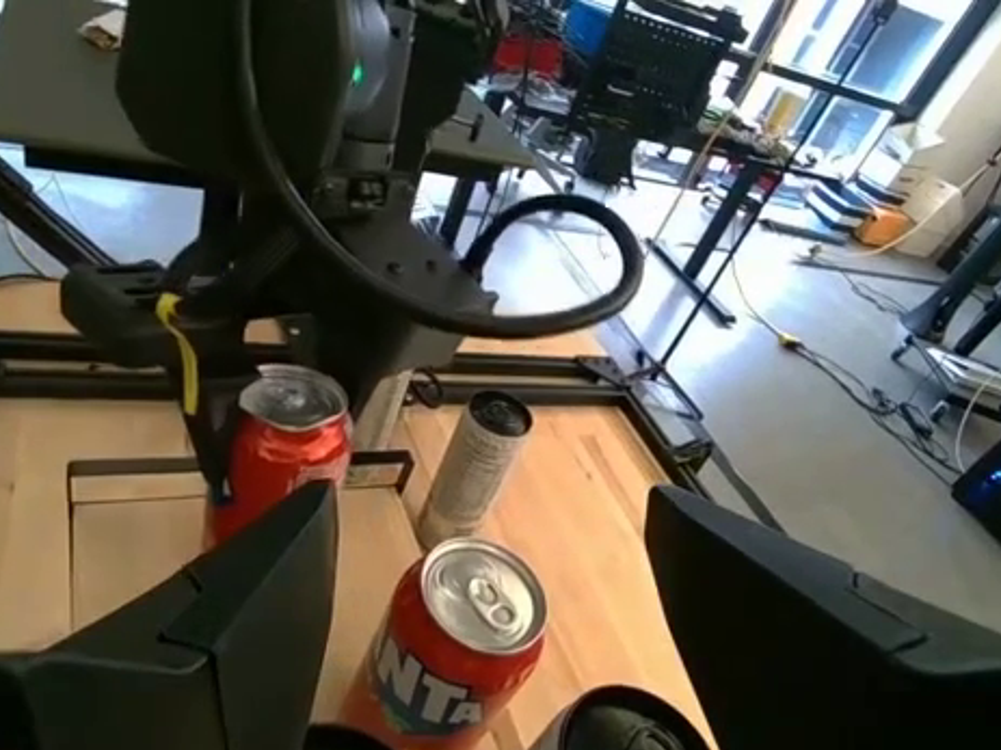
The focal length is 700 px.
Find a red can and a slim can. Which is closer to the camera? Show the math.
Red can: pixel (459, 638), depth ~ 26.3 cm
Slim can: pixel (498, 420), depth ~ 56.3 cm
Comparison: 26.3 < 56.3
Closer: red can
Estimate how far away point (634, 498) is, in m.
0.79
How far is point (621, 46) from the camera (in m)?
2.24
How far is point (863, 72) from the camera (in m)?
4.93
